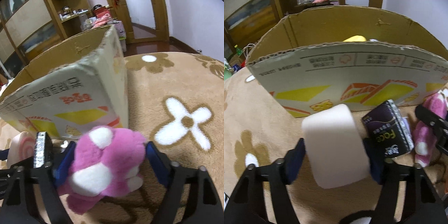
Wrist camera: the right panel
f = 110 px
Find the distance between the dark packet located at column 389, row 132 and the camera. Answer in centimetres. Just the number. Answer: 10
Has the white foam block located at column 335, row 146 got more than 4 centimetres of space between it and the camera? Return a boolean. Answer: True
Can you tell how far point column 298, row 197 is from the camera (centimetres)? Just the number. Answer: 10
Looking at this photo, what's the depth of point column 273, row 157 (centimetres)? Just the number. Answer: 13
